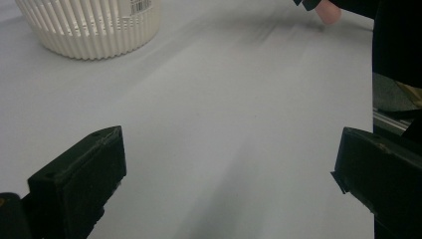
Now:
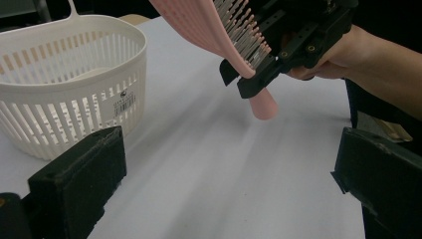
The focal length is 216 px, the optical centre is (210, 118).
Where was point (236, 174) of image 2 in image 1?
[247, 81]
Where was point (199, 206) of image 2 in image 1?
[211, 101]
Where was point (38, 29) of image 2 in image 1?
out of view
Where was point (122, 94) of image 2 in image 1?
out of view
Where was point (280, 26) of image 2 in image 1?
out of view
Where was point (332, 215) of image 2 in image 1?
[341, 118]
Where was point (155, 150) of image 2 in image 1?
[170, 59]
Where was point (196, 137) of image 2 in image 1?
[209, 52]
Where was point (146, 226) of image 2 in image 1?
[162, 110]
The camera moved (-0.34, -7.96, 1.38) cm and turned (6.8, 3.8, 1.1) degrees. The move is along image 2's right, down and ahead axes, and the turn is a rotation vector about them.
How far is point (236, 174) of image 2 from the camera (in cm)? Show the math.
In image 1: (247, 81)
Lens distortion: small
With the camera's turn undone = (247, 81) rotated by (-6.8, -3.8, -1.1) degrees = (232, 107)
Disparity in y = 107 − 174 = -67 px
Pixels from centre = 107 − 118 = -11 px
Depth = (focal length × move down − pixels from centre × move ahead) / disparity = (216 × (-7.96) − (-11) × 1.38) / (-67) = (-1719.36 − (-15.18)) / (-67) = -1704.18 / (-67) = 25.4 cm
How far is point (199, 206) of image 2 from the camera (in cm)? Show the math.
In image 1: (211, 101)
Lens distortion: small
With the camera's turn undone = (211, 101) rotated by (-6.8, -3.8, -1.1) degrees = (197, 127)
Disparity in y = 127 − 206 = -79 px
Pixels from centre = 127 − 118 = 9 px
Depth = (focal length × move down − pixels from centre × move ahead) / disparity = (216 × (-7.96) − 9 × 1.38) / (-79) = (-1719.36 − 12.42) / (-79) = -1731.78 / (-79) = 21.9 cm
